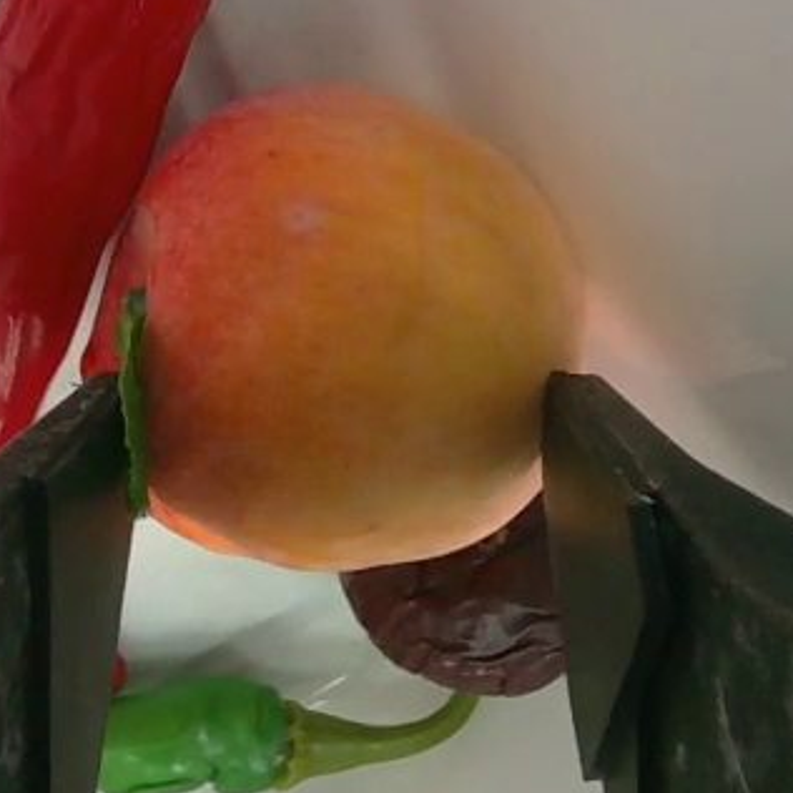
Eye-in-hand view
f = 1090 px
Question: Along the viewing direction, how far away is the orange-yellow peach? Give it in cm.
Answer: 13

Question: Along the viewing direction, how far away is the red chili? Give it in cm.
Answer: 14

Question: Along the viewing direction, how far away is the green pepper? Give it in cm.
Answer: 21

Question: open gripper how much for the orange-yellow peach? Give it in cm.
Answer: 6

